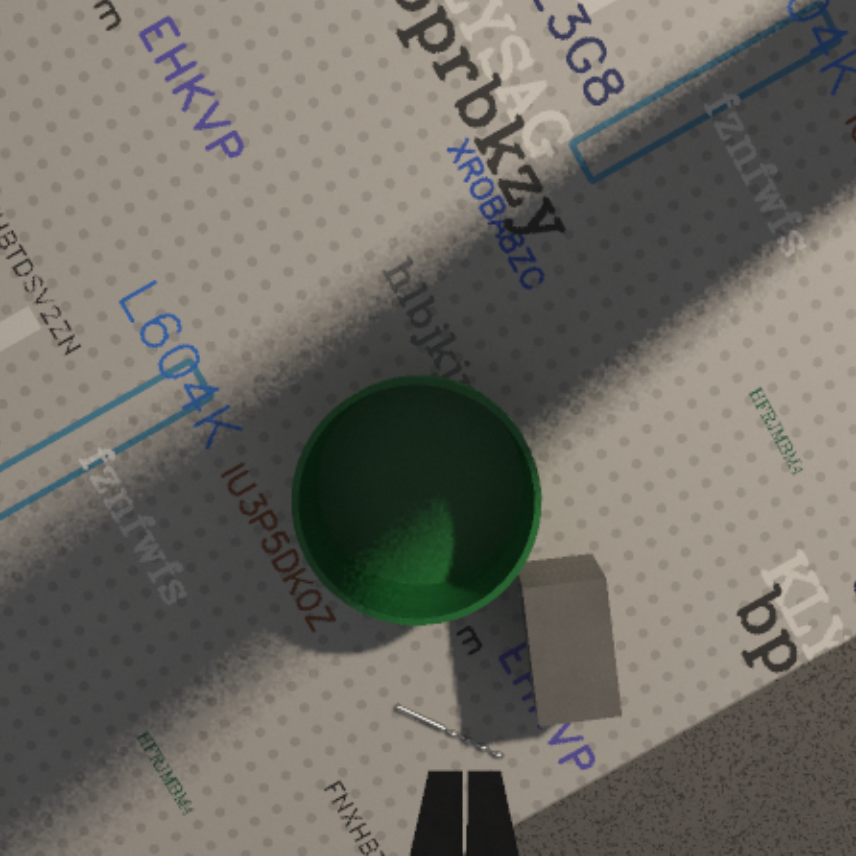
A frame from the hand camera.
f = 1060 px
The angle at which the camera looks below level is 84°.
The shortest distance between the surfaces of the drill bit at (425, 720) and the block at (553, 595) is 3.2 cm.
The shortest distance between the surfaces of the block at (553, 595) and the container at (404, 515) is 0.6 cm.
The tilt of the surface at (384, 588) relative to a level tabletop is 86°.
